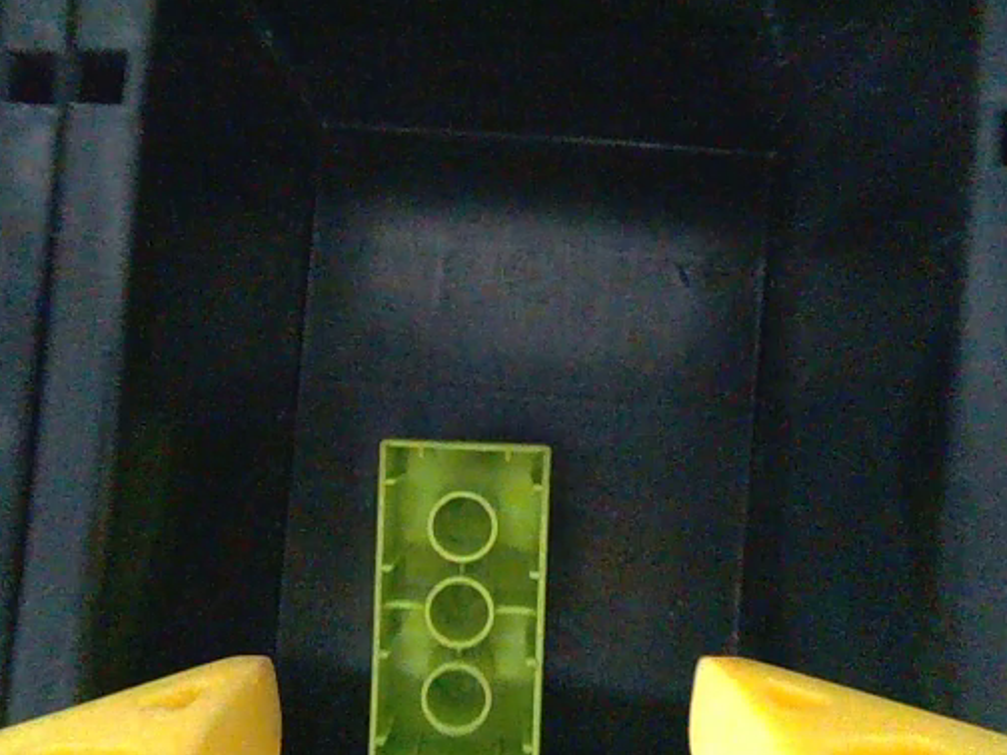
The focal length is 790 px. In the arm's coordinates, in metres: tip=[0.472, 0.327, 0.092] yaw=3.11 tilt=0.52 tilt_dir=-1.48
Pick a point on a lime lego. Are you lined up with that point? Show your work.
Lime lego: pixel (464, 612)
Going straight down, the gripper lands at: (505, 607)
Gap right in the picture ≈ -0.007 m
Gap up in the picture ≈ 0.000 m
Picture right, in the arm's axes = (cos(yaw), sin(yaw)) = (cos(3.11), sin(3.11)) = (-1.000, 0.032)
Picture up, in the arm's axes = (-sin(yaw), cos(yaw)) = (-0.032, -1.000)
Move = gap right × picture right + gap up × picture up = -0.007 × (-1.000, 0.032) + 0.000 × (-0.032, -1.000) = (0.007, 0.000) m
Goal = tip + move = (0.472, 0.327) + (0.007, 0.000) = (0.479, 0.327) m
Length of the move = √(0.007² + 0.000²) = 0.007 m
Lined up (within 0.02 m)? 0.007 < 0.02, so yes
